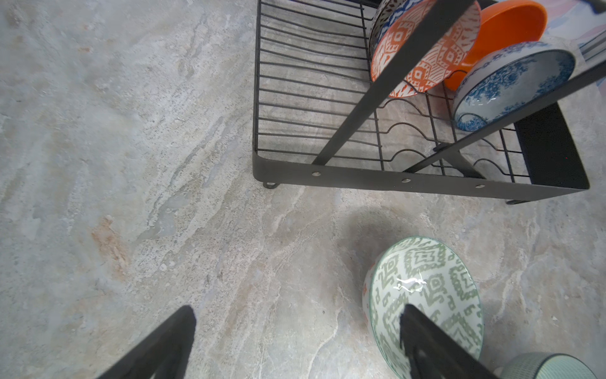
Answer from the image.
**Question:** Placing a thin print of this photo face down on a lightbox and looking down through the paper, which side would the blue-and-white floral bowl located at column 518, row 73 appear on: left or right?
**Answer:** left

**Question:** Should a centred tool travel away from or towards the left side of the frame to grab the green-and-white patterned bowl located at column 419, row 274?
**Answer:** away from

